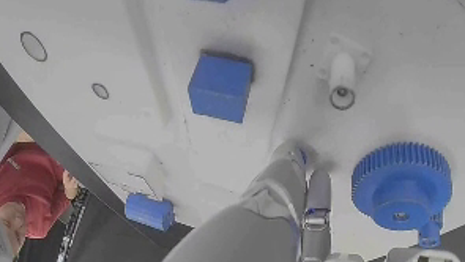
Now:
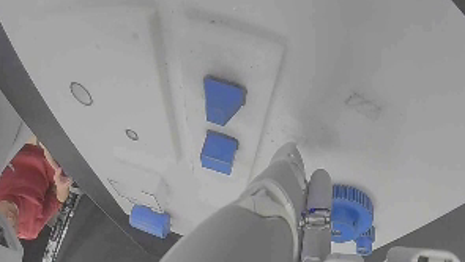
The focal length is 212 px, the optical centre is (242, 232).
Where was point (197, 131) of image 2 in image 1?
[184, 55]
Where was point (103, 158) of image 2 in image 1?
[84, 138]
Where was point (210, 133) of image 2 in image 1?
[205, 55]
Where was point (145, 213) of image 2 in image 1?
[141, 202]
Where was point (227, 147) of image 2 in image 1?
[235, 75]
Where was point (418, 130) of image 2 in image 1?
out of view
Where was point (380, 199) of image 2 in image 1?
[459, 168]
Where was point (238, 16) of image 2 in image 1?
out of view
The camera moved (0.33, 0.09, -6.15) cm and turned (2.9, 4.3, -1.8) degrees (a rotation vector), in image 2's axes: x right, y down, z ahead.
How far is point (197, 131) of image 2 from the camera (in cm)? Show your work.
In image 1: (184, 55)
Lens distortion: too large to triangulate
Depth ≈ 14.0 cm
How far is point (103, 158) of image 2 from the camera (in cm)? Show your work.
In image 1: (84, 138)
Lens distortion: too large to triangulate
Depth ≈ 22.5 cm
